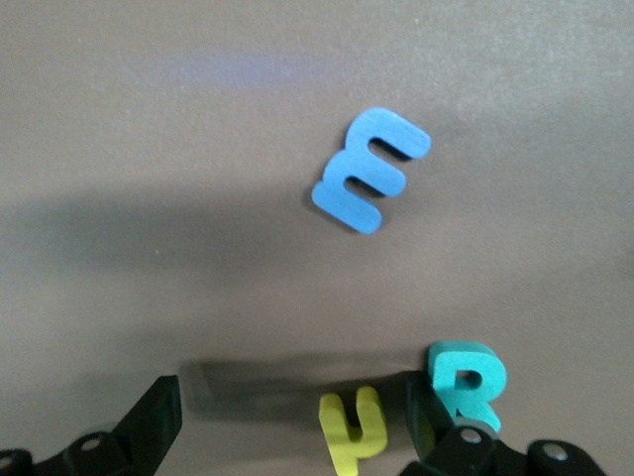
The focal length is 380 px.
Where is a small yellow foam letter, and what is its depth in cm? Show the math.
Pixel: (351, 443)
Edges: (326, 439), (385, 422)
Size in the image = sqrt((385 - 326)^2 + (439 - 422)^2) = 61 px
Real size: about 2.3 cm
Depth = focal length * real size / size in the image = 380 * 2.3 / 61 = 14.3 cm
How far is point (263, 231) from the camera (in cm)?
13.4
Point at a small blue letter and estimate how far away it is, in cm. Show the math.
Pixel: (377, 123)
Edges: (341, 150), (402, 189)
Size in the image = sqrt((402 - 341)^2 + (189 - 150)^2) = 72 px
Real size: about 2.3 cm
Depth = focal length * real size / size in the image = 380 * 2.3 / 72 = 12.1 cm
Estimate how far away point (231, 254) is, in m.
0.136
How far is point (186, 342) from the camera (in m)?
0.146
